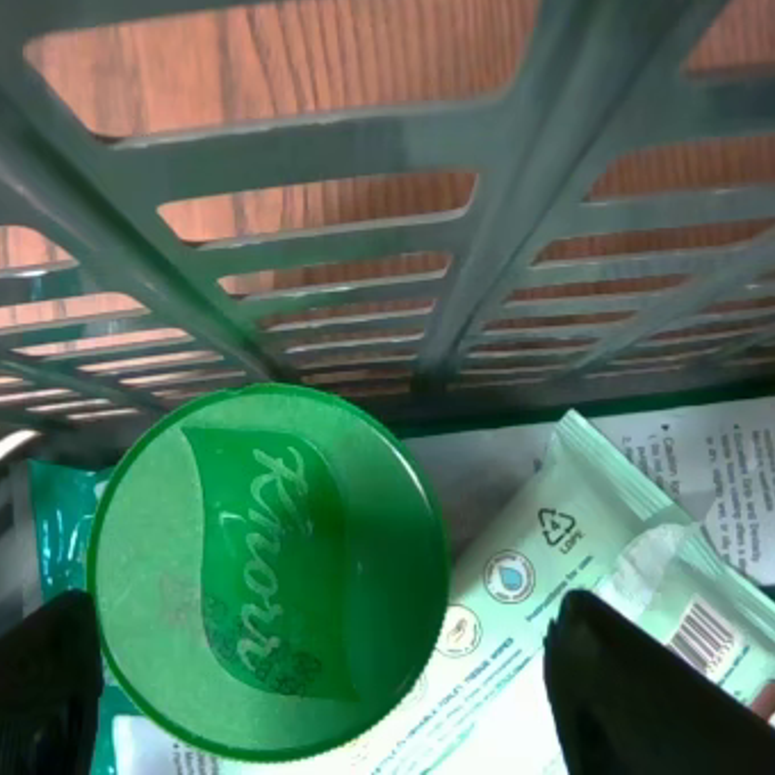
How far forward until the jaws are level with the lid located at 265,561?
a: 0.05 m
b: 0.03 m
b
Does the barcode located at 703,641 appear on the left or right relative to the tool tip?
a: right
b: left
a
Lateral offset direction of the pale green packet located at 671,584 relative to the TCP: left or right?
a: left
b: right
b
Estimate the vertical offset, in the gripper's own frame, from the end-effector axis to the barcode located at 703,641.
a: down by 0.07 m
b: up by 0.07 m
a
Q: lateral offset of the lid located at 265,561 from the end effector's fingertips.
Left by 0.01 m.
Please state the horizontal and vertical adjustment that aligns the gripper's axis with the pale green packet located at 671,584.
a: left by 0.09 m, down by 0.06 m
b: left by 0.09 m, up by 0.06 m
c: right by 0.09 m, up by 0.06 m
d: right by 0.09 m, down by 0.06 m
d
